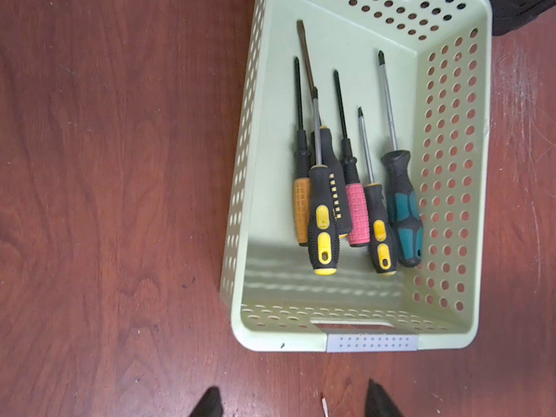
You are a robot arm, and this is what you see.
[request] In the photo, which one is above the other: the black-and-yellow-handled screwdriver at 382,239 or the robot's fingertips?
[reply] the black-and-yellow-handled screwdriver at 382,239
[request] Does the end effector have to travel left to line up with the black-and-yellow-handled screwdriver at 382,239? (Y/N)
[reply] N
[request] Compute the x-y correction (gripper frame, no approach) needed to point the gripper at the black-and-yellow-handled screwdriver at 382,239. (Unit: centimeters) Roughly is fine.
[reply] right by 8 cm; down by 7 cm
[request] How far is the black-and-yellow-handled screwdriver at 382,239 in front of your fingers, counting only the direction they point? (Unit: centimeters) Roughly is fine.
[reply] roughly 20 cm
